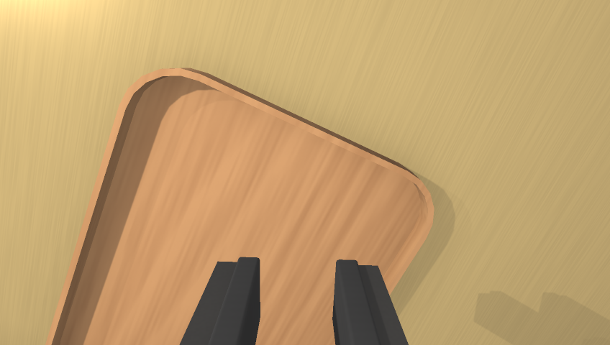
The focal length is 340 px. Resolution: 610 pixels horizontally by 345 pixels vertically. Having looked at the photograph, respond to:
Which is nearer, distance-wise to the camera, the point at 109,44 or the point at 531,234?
the point at 109,44

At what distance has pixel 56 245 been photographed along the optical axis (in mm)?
192

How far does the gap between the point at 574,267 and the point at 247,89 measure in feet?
0.722

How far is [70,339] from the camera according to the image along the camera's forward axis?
0.209 m

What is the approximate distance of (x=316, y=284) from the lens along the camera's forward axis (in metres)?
0.202

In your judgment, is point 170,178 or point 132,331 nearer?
point 170,178

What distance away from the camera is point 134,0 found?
15.5cm

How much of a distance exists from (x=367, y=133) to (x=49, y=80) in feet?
0.522

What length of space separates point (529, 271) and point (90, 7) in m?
0.277

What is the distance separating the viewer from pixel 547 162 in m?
0.185

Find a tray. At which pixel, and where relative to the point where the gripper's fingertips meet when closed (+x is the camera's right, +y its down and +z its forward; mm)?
(229, 203), offset (-39, -15, 91)

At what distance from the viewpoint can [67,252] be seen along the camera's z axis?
0.636 ft

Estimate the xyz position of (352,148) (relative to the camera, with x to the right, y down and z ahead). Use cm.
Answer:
(2.3, -1.2, 16.5)

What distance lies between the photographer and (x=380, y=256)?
19.7cm

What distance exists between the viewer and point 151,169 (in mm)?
177

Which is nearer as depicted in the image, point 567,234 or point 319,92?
point 319,92

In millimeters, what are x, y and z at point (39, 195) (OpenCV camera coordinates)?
(-143, 12, 183)

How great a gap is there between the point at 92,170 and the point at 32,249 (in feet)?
0.206
